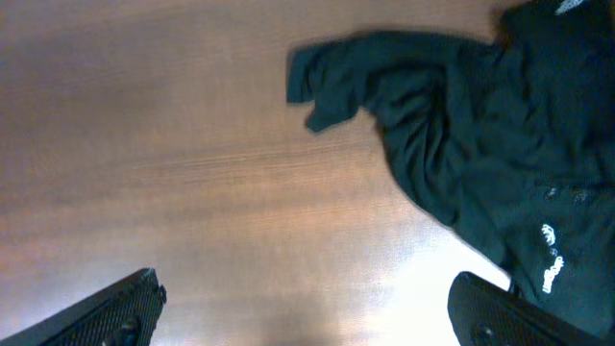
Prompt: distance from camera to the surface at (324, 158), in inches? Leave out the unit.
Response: 17.8

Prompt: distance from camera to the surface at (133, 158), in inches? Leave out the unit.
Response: 18.8

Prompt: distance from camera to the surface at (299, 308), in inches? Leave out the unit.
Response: 17.3

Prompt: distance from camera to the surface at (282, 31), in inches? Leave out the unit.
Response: 18.5

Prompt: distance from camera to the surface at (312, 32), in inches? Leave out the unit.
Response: 18.3

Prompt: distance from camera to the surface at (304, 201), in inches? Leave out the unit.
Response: 17.7

